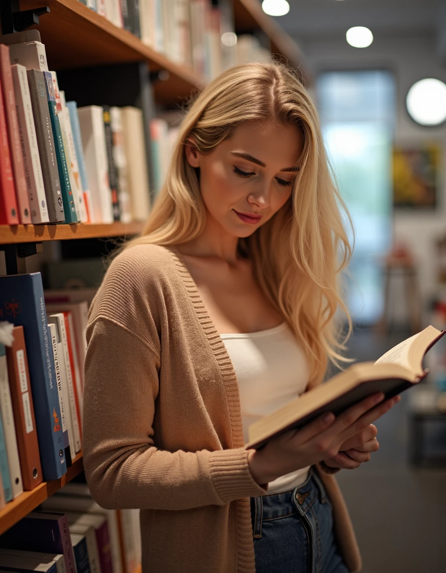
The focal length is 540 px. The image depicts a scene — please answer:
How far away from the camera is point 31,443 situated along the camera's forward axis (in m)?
0.94

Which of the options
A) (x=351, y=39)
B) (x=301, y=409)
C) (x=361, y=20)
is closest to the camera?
(x=301, y=409)

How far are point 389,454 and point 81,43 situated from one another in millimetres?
3083

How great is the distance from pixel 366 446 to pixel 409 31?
6.43 meters

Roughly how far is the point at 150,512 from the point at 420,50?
666 cm

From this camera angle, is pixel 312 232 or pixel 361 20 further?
pixel 361 20

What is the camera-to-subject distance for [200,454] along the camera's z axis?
1.00 meters

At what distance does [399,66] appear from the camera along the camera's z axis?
6.49m

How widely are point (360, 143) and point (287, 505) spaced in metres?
6.28

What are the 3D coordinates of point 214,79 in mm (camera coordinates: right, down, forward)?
(-19, -478, 1249)

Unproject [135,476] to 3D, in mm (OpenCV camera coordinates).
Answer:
(-157, 341, 967)

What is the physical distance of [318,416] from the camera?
857 millimetres

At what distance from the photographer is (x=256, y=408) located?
3.86ft

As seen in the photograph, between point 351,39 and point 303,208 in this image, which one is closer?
point 303,208

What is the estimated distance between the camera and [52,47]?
126cm

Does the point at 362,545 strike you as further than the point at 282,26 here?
No

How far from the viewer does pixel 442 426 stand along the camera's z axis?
3.77 meters

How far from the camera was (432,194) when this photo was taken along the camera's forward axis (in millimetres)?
6641

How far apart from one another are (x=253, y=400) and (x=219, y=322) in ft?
0.60

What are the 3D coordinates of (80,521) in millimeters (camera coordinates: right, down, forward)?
(-336, 555, 1278)

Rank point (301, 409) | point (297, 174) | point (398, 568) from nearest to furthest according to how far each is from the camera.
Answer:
1. point (301, 409)
2. point (297, 174)
3. point (398, 568)

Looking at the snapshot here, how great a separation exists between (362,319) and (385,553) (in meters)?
4.67

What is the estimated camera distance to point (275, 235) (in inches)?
56.2
